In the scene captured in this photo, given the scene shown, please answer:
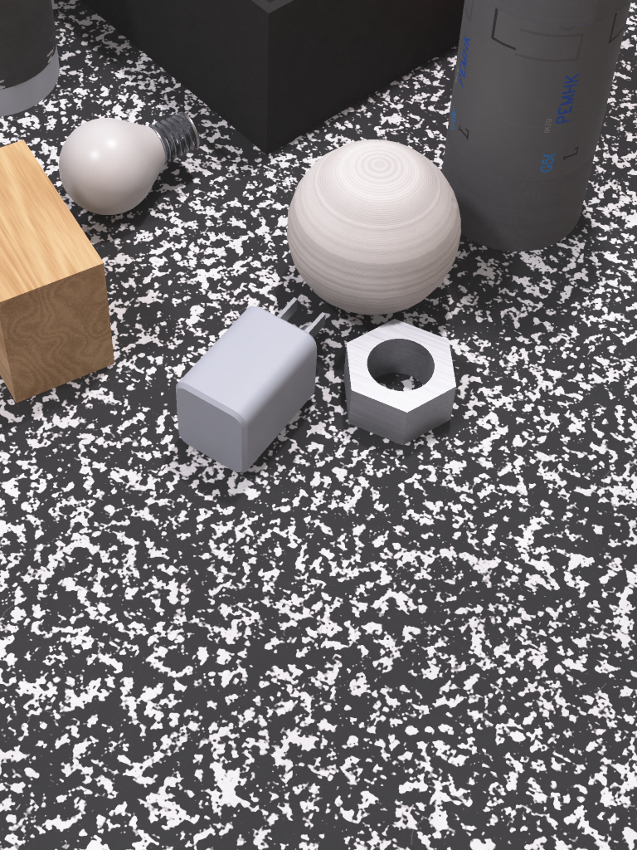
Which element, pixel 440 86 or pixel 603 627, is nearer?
pixel 603 627

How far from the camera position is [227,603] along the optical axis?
0.54m

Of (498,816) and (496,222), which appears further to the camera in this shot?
(496,222)

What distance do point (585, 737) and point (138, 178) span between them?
27.9 centimetres

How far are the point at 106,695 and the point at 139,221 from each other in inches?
8.50

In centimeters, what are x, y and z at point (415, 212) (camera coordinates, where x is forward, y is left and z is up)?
(57.7, -3.5, 7.8)

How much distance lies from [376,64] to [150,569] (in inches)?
10.35

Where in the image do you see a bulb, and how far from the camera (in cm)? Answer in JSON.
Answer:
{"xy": [121, 160], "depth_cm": 62.4}

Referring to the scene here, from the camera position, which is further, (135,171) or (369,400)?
(135,171)

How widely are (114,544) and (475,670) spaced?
133mm

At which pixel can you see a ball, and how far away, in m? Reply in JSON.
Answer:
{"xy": [373, 227], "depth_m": 0.574}

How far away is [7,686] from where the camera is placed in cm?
52.2

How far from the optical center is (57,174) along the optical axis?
0.67m

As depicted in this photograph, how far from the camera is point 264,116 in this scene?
2.170ft

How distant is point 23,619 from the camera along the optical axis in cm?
53.8

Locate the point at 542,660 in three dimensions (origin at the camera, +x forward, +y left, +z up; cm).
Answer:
(53.5, -7.6, -7.9)

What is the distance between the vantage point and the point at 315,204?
0.58m

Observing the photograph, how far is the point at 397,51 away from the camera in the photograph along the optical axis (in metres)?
0.69

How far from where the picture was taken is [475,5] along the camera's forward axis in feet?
1.88
